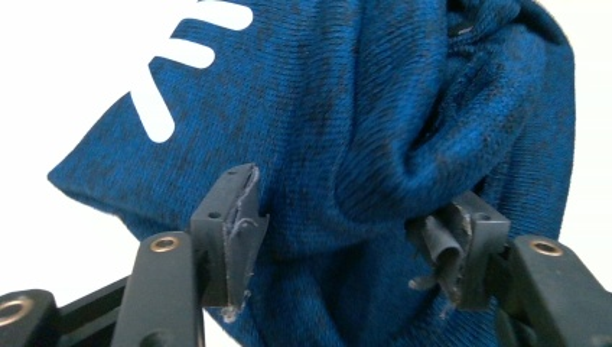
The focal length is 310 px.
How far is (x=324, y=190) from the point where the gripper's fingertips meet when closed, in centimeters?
2.4

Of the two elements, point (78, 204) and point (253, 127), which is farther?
point (78, 204)

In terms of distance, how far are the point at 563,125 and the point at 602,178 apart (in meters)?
0.060

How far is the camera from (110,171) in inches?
4.31

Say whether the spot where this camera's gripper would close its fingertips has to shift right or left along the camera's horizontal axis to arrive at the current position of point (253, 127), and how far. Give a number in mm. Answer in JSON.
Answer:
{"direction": "left", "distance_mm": 29}

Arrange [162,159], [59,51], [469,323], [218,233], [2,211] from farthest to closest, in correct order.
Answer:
1. [59,51]
2. [2,211]
3. [162,159]
4. [469,323]
5. [218,233]

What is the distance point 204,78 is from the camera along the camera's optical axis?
129 mm

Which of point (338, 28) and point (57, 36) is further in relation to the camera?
point (57, 36)

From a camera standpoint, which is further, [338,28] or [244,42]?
[244,42]

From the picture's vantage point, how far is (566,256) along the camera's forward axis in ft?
0.201

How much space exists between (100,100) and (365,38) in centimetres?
14.3

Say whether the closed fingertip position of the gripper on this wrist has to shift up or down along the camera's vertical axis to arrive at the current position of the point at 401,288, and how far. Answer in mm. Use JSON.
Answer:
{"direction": "down", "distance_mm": 28}

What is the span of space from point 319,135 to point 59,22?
0.189 metres

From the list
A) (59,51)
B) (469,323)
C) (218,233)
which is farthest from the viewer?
(59,51)

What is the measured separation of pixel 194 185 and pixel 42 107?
0.116m

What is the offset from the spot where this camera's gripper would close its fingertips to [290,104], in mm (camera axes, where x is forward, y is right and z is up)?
(11, -16, 35)

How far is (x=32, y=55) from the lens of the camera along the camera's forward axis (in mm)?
173

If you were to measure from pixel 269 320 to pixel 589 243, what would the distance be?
14.9 centimetres

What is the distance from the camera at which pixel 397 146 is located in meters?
0.081

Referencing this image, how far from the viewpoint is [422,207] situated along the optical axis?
81mm

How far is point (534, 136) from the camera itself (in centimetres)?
13.2

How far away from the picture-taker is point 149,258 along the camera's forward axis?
6.2 cm

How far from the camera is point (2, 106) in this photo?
0.157 m

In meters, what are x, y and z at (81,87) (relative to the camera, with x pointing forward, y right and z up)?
(0.166, -0.120, 0.046)

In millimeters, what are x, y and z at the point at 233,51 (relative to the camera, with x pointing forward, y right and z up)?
(144, -34, 56)

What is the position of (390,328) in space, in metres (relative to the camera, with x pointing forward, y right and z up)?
(0.098, 0.026, -0.049)

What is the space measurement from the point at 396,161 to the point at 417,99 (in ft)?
0.062
